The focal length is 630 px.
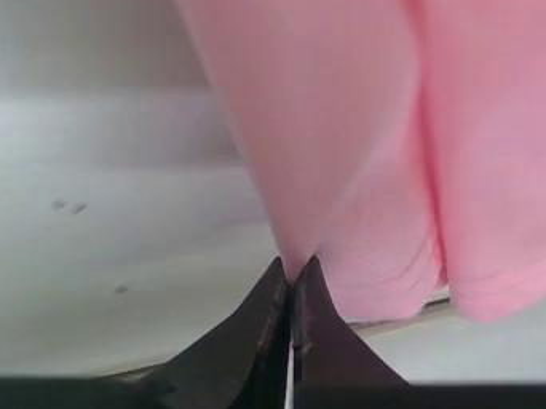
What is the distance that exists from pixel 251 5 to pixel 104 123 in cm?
5.2

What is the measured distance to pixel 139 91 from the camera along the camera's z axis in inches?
6.73

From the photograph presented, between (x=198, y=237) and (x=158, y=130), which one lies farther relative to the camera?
(x=198, y=237)

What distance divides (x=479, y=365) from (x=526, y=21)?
0.233 m

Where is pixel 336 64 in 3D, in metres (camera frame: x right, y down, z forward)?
(0.017, -0.036, 0.162)

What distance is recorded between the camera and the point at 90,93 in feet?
0.546

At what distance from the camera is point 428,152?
17.7 centimetres

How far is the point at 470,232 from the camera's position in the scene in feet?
0.590

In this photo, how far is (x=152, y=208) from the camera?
198 mm

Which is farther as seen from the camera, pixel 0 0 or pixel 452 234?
pixel 452 234

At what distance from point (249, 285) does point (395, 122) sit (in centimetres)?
9.6

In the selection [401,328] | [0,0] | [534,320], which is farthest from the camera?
[534,320]

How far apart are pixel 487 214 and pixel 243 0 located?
9.1 centimetres

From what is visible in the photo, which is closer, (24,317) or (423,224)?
(423,224)

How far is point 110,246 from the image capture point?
0.201 metres

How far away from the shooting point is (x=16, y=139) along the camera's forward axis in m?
0.167

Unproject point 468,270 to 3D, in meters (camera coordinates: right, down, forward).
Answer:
(0.059, 0.020, 0.185)

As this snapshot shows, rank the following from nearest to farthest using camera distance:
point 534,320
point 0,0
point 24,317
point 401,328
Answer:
1. point 0,0
2. point 24,317
3. point 401,328
4. point 534,320

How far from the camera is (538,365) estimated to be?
378 millimetres

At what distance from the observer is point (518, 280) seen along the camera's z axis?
0.185 meters

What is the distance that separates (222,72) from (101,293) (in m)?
0.091

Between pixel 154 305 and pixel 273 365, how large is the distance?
0.487 ft

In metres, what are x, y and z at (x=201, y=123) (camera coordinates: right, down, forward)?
(-0.020, -0.024, 0.184)
